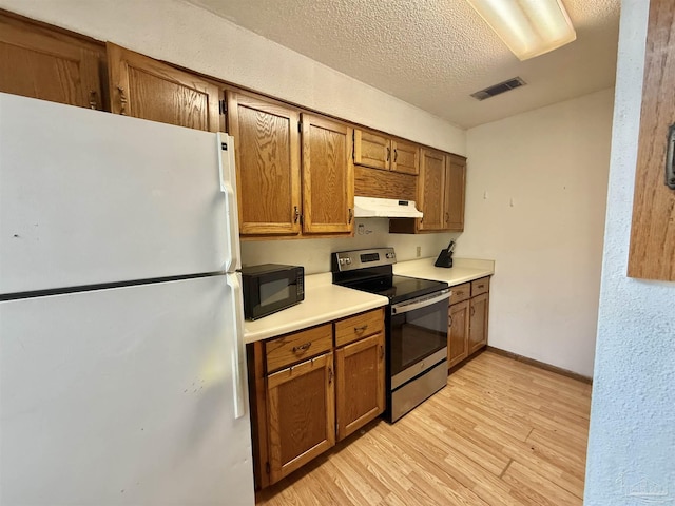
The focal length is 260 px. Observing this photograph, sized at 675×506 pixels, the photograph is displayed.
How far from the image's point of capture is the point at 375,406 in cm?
180

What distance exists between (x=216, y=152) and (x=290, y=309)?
3.08 feet

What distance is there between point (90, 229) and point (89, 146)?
0.79ft

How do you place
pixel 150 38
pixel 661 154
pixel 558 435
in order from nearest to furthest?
pixel 661 154 → pixel 150 38 → pixel 558 435

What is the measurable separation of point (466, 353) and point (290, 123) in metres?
2.58

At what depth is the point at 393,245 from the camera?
2.74m

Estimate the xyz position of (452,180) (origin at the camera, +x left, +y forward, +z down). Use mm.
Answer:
(-1244, 2838, -778)

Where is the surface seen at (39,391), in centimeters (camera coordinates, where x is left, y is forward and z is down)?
(83, 73, 38)

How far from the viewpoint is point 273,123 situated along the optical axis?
5.06 feet

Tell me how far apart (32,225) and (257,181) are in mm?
937

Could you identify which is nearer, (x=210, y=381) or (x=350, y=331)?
(x=210, y=381)

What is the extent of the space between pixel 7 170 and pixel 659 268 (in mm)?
1462

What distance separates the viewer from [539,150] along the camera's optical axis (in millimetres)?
2494

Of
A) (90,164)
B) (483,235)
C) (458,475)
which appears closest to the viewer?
(90,164)

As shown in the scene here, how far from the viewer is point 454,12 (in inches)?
53.1

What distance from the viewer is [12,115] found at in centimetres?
67

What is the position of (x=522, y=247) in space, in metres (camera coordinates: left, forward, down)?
(-1.86, 2.64, -0.06)

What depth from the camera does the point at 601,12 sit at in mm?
1340

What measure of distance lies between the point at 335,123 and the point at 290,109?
36 centimetres

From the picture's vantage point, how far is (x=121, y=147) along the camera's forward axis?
0.81 metres

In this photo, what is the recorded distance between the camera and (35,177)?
27.5 inches

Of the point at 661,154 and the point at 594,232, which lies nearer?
the point at 661,154

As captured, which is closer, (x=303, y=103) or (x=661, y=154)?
(x=661, y=154)
